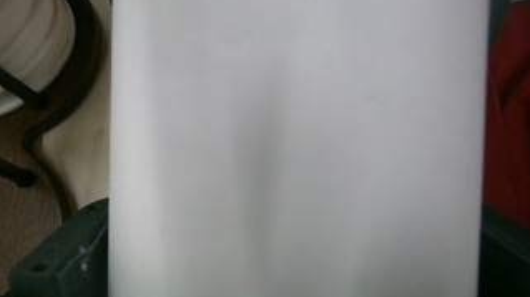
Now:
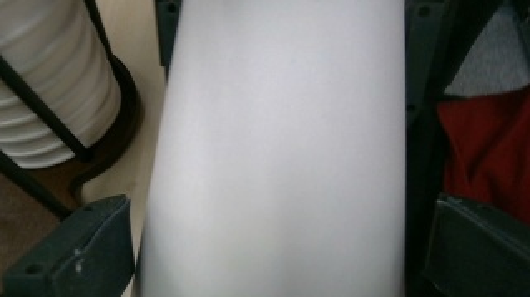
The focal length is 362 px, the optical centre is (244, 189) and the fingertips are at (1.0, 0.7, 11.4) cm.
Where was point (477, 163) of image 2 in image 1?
[512, 88]
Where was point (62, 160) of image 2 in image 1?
[7, 109]
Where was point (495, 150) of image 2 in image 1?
out of view
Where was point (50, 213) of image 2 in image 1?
[3, 177]
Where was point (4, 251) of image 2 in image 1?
out of view
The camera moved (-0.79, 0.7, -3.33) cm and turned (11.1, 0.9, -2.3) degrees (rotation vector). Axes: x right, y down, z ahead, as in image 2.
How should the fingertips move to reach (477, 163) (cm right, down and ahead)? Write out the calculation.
Same point in image 1: (512, 88)
Lens distortion: small
Corrected for the turn = (512, 88) rotated by (-11.1, -0.9, 2.3) degrees = (498, 171)
Parallax in x = 498 − 477 = 21 px
Pixels from centre = 498 − 244 = 254 px
Depth = (focal length × move right − pixels from centre × move ahead) ÷ parallax = (362 × (-0.79) − 254 × (-3.33)) ÷ 21 = (-285.98 − (-845.82)) ÷ 21 = 559.84 ÷ 21 = 26.7 cm
Right of the camera ≈ 17.4 cm
Down from the camera ≈ -1.9 cm
Offset = (right, down, depth) − fingertips = (17.4, -1.9, 26.7) − (1.0, 0.7, 11.4) = (16.4, -2.6, 15.3) cm
Is that point where the fingertips would close? no
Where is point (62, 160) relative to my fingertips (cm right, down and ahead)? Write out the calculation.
Same point in image 1: (7, 109)
Lens distortion: small
Corrected for the turn = (7, 109) rotated by (-11.1, -0.9, 2.3) degrees = (7, 171)
Parallax in x = 7 − 62 = -55 px
Pixels from centre = 7 − 244 = -237 px
Depth = (focal length × move right − pixels from centre × move ahead) ÷ parallax = (362 × (-0.79) − (-237) × (-3.33)) ÷ (-55) = (-285.98 − 789.21) ÷ (-55) = -1075.19 ÷ (-55) = 19.5 cm
Right of the camera = (x − centre x) × depth ÷ focal length = (62 − 244) × 19.5 ÷ 362 = -9.8 cm
Down from the camera = (y − centre y) × depth ÷ focal length = (160 − 189) × 19.5 ÷ 362 = -1.6 cm
Offset = (right, down, depth) − fingertips = (-9.8, -1.6, 19.5) − (1.0, 0.7, 11.4) = (-10.8, -2.3, 8.1) cm
Is that point where the fingertips would close? no
